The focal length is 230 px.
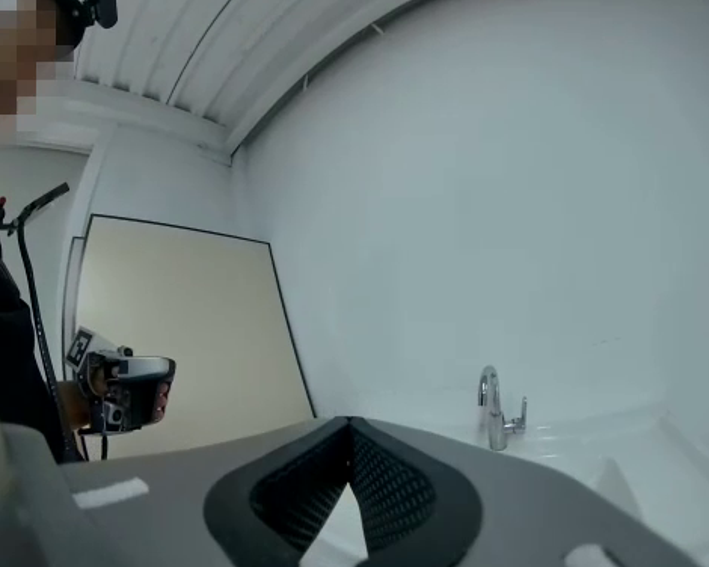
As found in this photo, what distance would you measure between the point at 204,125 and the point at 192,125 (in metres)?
0.103

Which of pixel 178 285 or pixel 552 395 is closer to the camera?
pixel 552 395

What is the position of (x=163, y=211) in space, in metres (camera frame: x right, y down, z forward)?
(-1.189, -0.474, 1.170)

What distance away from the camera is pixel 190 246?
925 millimetres

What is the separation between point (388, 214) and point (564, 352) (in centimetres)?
74.2

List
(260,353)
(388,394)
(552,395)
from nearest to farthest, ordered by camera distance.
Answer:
(552,395) < (388,394) < (260,353)

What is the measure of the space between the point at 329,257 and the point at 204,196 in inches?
45.47

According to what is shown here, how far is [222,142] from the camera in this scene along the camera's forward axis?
1570 millimetres

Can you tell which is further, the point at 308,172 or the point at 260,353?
the point at 308,172

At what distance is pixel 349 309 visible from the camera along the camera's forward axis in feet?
3.059

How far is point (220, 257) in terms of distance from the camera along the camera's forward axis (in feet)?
3.363

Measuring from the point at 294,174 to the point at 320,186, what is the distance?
0.261m

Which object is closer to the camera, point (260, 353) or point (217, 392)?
point (217, 392)

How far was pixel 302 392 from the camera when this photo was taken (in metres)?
1.001

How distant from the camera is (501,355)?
58.7 cm

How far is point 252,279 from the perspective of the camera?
3.639ft

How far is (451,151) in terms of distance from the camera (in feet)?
2.410

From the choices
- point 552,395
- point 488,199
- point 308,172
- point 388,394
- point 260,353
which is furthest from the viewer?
point 308,172

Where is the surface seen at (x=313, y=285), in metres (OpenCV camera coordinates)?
(-0.196, 0.009, 1.068)

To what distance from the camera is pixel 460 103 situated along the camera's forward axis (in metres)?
0.719

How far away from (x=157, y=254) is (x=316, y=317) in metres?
0.754

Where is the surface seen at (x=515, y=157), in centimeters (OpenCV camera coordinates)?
(51.2, -41.5, 60.6)

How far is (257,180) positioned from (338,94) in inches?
30.89
